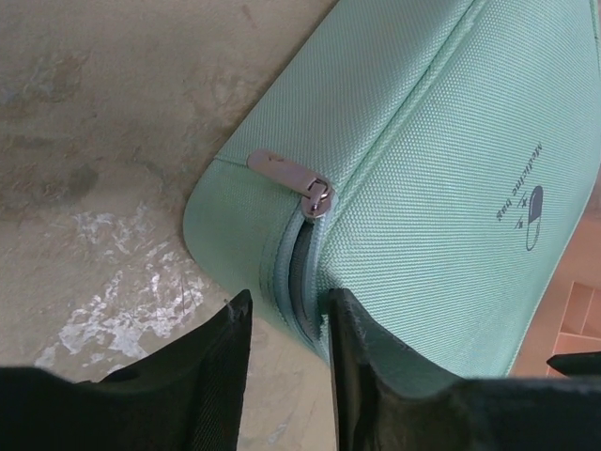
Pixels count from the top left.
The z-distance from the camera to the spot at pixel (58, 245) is 7 in.
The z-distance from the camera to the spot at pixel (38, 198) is 6 in.
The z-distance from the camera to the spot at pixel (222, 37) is 8 in.
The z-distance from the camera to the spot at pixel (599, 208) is 27 in.
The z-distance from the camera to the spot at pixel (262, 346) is 10 in.
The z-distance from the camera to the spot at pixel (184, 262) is 8 in.
